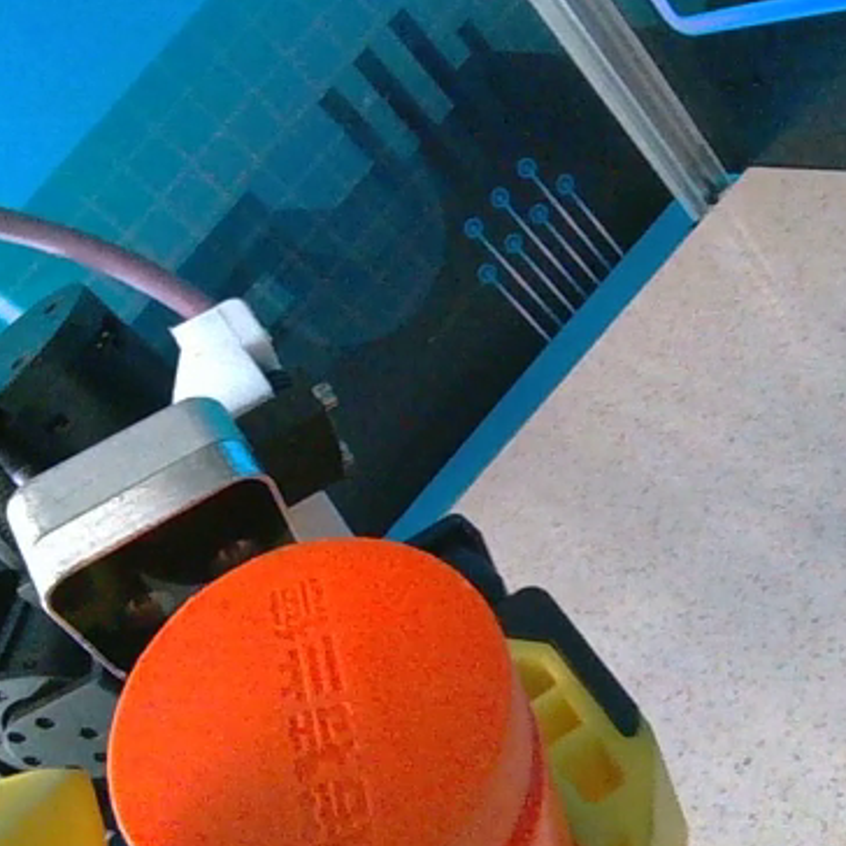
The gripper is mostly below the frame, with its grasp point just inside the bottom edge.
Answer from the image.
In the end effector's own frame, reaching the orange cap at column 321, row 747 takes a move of 1.9 cm left, 0.0 cm up and 0.9 cm forward.
